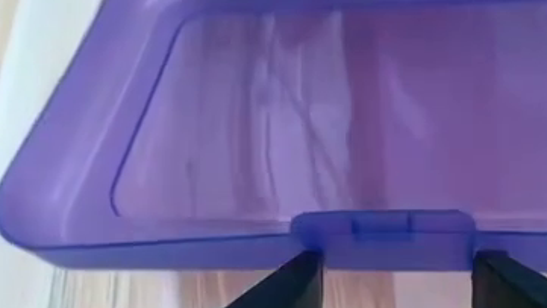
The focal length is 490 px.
In camera coordinates, point (344, 307) has a depth of 6.7 inches.
The real-world distance between point (276, 298) and point (487, 53) is approximately 5.3 inches.
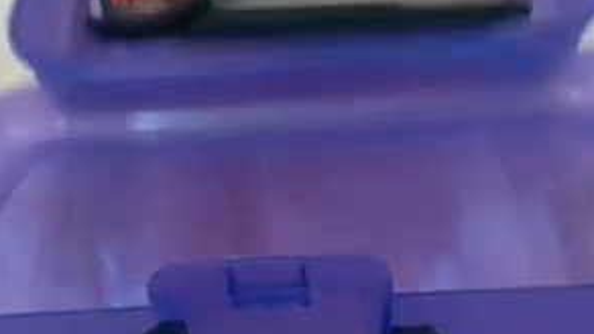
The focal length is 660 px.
In camera coordinates, point (348, 275) has a depth of 4.4 inches.
The real-world distance between point (578, 326) and point (348, 275) is approximately 1.8 inches.
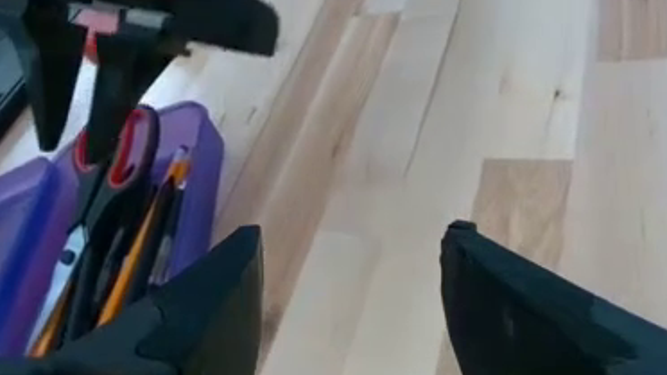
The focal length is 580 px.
In camera coordinates, point (298, 180) has a depth of 14.9 inches.
The real-world distance between point (298, 180) and point (382, 212) is approximately 2.7 inches.
